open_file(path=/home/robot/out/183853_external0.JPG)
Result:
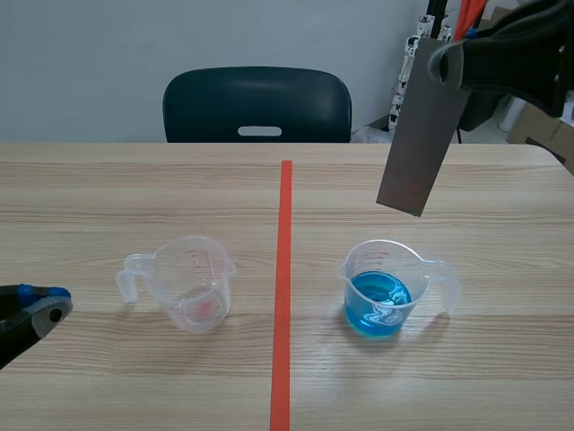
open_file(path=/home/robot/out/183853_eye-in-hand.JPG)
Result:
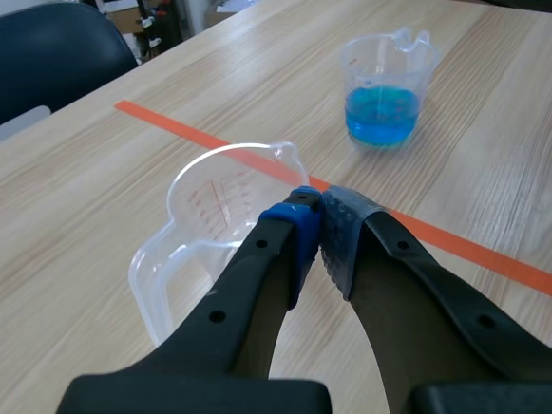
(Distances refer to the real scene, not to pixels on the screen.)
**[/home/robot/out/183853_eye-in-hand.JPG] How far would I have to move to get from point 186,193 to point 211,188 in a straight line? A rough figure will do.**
23 mm

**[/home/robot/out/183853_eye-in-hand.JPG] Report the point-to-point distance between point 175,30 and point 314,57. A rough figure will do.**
1945 mm

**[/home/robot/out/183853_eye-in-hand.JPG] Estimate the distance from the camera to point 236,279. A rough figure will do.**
72 mm

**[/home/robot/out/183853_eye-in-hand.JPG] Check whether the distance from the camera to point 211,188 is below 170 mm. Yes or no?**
no

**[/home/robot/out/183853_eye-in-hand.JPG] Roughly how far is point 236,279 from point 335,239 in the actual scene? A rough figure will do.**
44 mm

